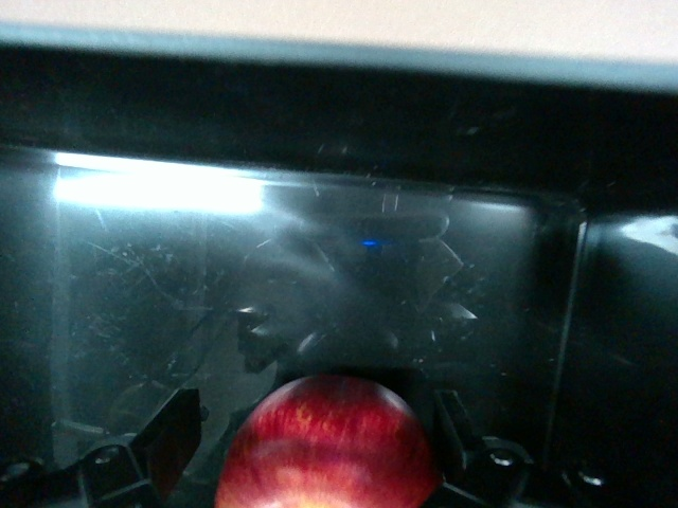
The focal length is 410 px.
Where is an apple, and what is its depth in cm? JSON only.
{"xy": [331, 441], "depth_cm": 10.9}
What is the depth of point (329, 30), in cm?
15.9
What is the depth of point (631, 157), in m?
0.100
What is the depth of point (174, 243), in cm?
17.5
